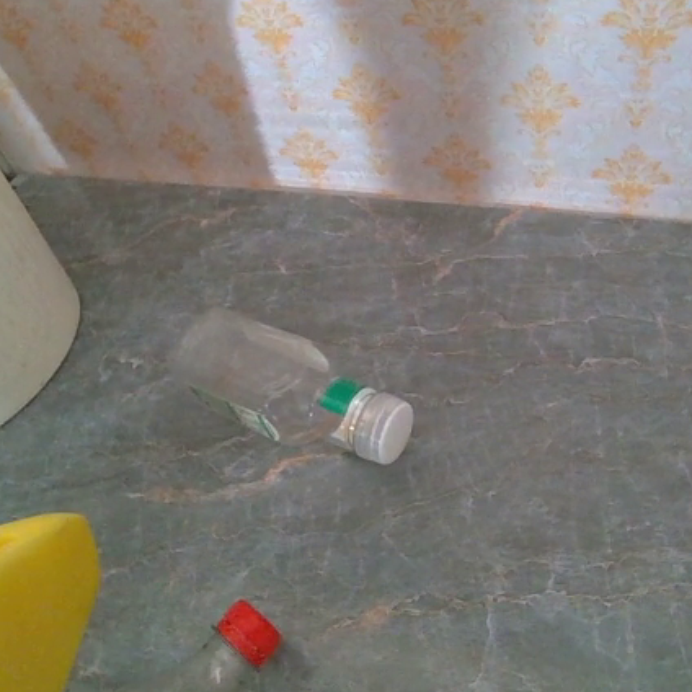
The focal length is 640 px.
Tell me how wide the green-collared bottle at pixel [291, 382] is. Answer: 64 mm
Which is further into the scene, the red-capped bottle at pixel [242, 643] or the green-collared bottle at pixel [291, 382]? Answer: the green-collared bottle
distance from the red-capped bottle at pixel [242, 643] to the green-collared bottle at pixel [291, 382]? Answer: 142 mm
